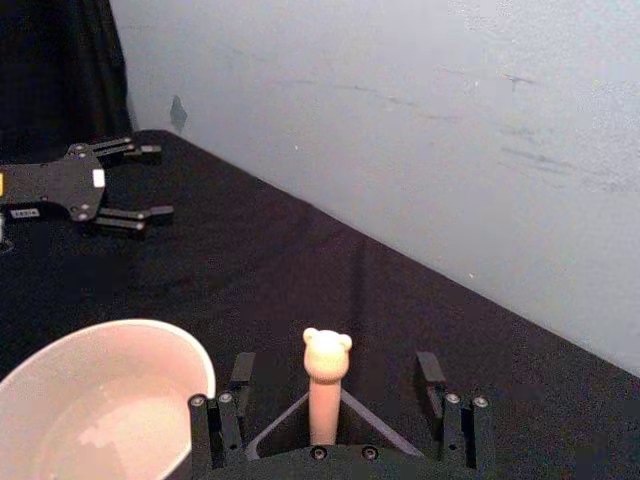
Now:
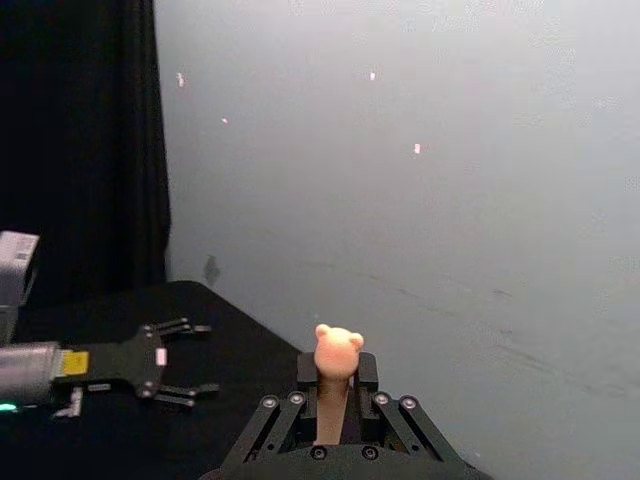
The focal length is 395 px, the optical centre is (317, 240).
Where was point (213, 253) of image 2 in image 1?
[177, 93]
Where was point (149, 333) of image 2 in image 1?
[82, 153]
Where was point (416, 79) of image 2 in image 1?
out of view
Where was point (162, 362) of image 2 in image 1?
[100, 184]
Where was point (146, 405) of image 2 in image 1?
[87, 229]
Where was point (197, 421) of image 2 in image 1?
[167, 259]
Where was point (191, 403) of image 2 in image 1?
[140, 226]
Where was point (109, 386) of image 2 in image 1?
[38, 211]
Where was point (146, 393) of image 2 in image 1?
[82, 216]
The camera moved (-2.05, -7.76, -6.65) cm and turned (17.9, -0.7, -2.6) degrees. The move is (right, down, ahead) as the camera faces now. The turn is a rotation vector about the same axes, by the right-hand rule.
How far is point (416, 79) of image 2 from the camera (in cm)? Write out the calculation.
Same point in image 1: out of view, so can't triangulate
Depth by eye ≈ 45.9 cm
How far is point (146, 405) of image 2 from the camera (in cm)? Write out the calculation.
Same point in image 1: (87, 229)
Lens distortion: small
Corrected for the turn = (87, 229) rotated by (-17.9, 0.7, 2.6) degrees = (83, 344)
Parallax in x = 83 − 146 = -63 px
Pixels from centre = 83 − 317 = -234 px
Depth = (focal length × move right − pixels from centre × move ahead) ÷ parallax = (395 × (-2.05) − (-234) × (-6.65)) ÷ (-63) = (-809.75 − 1556.1) ÷ (-63) = -2365.85 ÷ (-63) = 37.6 cm
